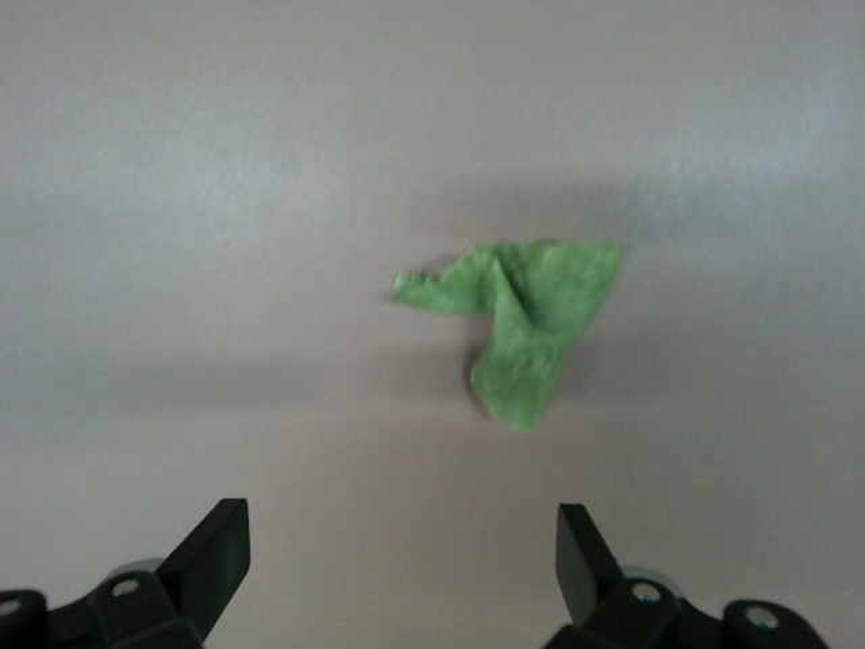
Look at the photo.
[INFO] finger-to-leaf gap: 16.0 centimeters
